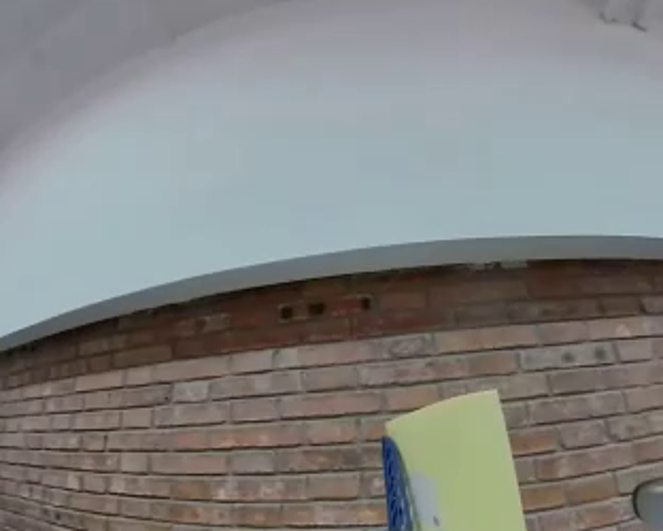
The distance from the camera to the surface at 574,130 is 707 mm.
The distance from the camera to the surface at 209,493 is 592 mm.
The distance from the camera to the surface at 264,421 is 647 mm.
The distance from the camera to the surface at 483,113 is 782 mm.
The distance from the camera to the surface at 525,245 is 609 mm.
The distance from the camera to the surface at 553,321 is 608 mm.
